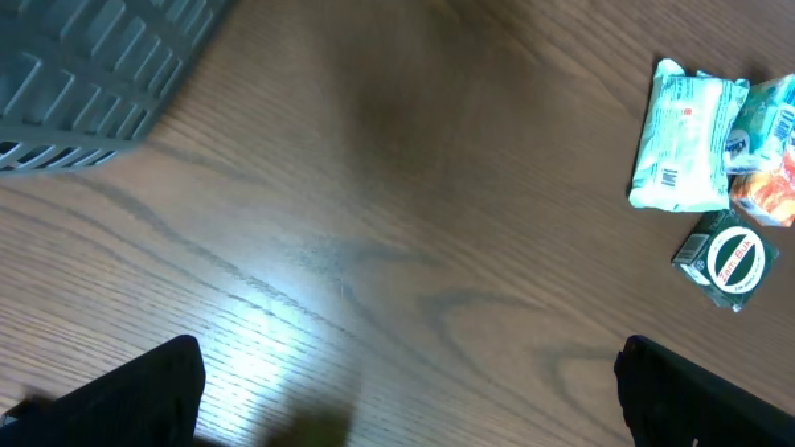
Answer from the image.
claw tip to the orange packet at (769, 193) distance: 40.1 cm
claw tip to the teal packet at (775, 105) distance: 38.9 cm
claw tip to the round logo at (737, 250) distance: 38.2 cm
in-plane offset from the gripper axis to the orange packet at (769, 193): right by 30.2 cm and down by 7.1 cm
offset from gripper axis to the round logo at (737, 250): right by 27.7 cm and down by 11.5 cm
